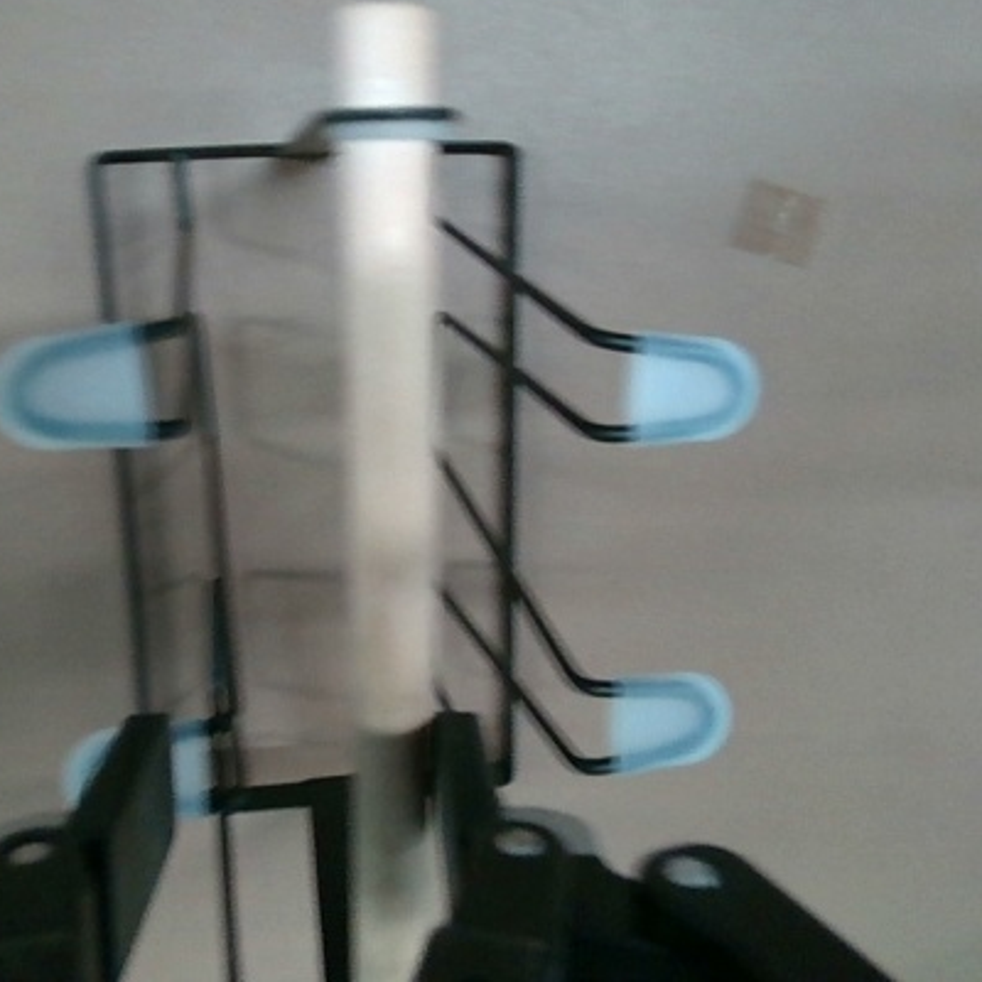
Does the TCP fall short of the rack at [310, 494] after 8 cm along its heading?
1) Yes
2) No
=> 1)
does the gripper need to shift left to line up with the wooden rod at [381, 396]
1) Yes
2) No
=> 2)
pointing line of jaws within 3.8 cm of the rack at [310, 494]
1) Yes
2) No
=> 1)
